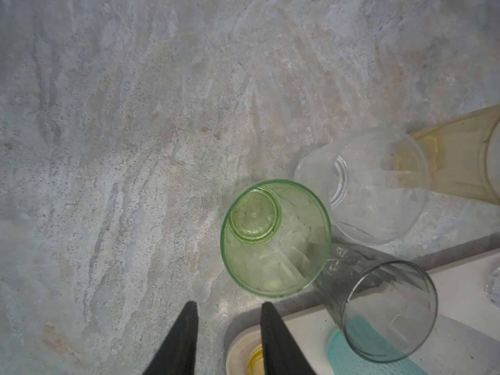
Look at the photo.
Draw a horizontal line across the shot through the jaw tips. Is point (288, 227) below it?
No.
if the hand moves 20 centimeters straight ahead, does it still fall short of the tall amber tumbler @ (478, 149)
no
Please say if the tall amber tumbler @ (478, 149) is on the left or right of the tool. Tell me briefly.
Looks like right.
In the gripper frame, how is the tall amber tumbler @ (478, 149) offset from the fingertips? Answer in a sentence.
The gripper should go 17.3 centimeters to the right, 4.6 centimeters up and 8.1 centimeters forward.
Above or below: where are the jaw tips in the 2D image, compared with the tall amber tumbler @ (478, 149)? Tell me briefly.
The jaw tips appear below the tall amber tumbler @ (478, 149) in the 2D image.
